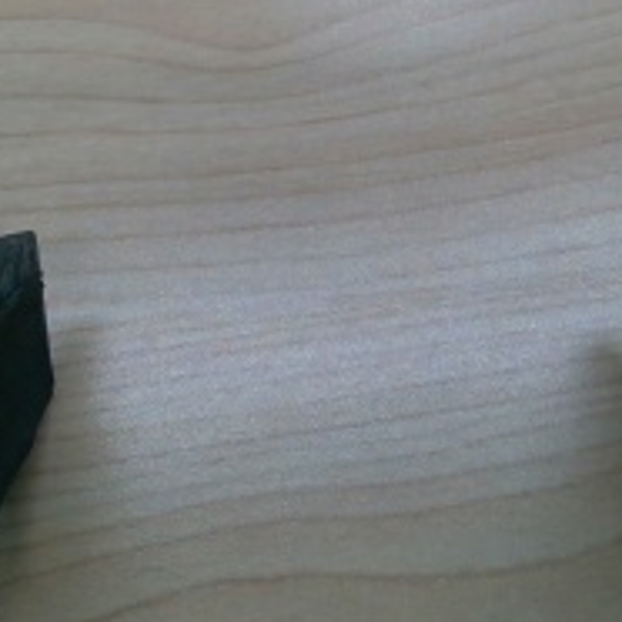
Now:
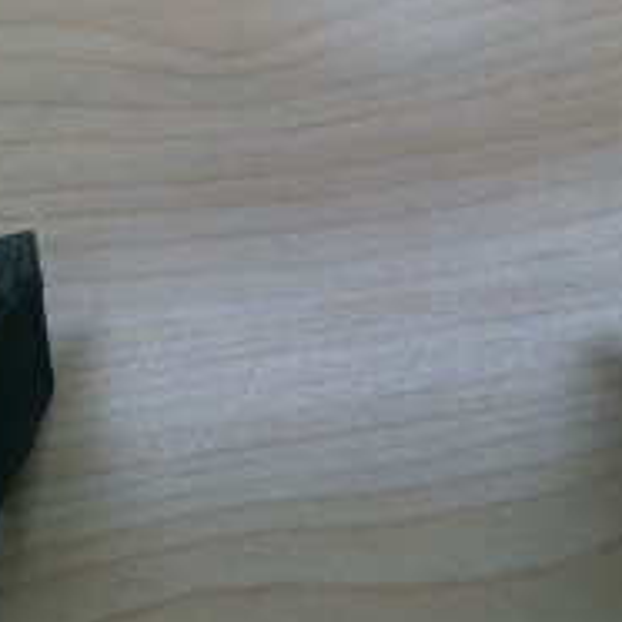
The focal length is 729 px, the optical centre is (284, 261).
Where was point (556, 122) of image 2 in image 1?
[571, 117]
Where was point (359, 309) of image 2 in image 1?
[375, 301]
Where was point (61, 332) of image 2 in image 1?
[79, 323]
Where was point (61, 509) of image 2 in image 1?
[79, 498]
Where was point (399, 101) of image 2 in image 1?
[414, 96]
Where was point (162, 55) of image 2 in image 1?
[178, 48]
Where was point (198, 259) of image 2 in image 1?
[215, 251]
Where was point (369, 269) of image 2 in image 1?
[385, 261]
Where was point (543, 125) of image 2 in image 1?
[558, 120]
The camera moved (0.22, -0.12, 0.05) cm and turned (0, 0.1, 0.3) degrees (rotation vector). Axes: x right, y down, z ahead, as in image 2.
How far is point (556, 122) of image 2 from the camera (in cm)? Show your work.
Match in image 1: (571, 117)
Lens distortion: small
With the camera's turn undone = (571, 117) rotated by (0, -0.1, -0.3) degrees = (569, 116)
Shift in x = 569 - 556 = 13 px
Pixels from centre = 569 - 284 = 285 px
Depth = (focal length × move right - pixels from centre × move ahead) / shift = (729 × 0.22 - 285 × 0.05) / 13 = (160.38 - 14.25) / 13 = 146.13 / 13 = 11.2 cm
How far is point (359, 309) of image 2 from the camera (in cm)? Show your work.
Match in image 1: (375, 301)
Lens distortion: small
With the camera's turn undone = (375, 301) rotated by (0, -0.1, -0.3) degrees = (374, 301)
Shift in x = 374 - 359 = 15 px
Pixels from centre = 374 - 284 = 90 px
Depth = (focal length × move right - pixels from centre × move ahead) / shift = (729 × 0.22 - 90 × 0.05) / 15 = (160.38 - 4.5) / 15 = 155.88 / 15 = 10.4 cm
